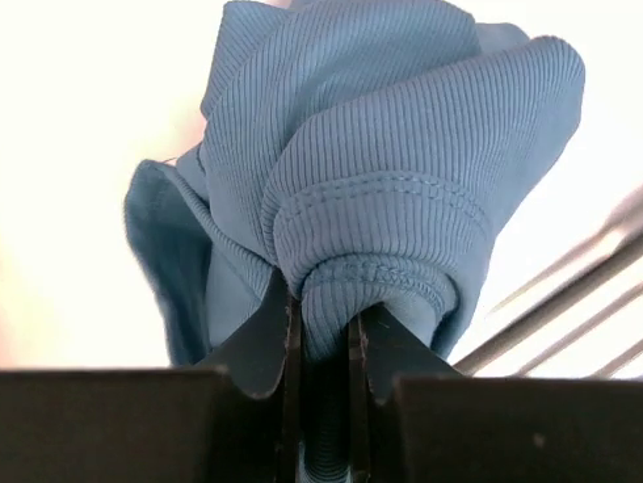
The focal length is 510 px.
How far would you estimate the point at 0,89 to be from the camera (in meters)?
0.309

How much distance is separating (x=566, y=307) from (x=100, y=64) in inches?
12.63

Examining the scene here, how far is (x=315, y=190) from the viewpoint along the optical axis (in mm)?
105

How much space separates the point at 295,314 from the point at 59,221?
25.3 cm

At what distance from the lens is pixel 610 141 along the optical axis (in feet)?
1.013

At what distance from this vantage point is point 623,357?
1.018 ft

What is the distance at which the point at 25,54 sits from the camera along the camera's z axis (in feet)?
1.011

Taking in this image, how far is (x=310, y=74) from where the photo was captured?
117 mm

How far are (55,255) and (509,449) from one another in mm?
325

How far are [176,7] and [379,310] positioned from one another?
0.273 m

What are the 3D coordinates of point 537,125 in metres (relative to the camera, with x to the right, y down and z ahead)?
(0.051, -0.028, 0.118)

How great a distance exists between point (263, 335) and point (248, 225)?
37mm

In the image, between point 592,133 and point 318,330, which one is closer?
point 318,330

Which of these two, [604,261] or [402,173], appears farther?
[604,261]

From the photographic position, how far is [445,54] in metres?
0.124

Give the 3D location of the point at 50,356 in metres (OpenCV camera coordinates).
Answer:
(-0.161, 0.068, 0.310)

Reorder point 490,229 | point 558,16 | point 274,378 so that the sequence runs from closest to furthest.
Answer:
point 274,378, point 490,229, point 558,16

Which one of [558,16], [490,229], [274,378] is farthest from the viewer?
[558,16]

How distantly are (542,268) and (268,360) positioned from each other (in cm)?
26.8

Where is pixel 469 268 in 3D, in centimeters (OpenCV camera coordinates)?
(3.2, 0.6, 11.1)

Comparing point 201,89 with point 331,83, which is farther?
point 201,89

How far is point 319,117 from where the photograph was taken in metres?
0.108

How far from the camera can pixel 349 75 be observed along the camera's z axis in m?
0.118
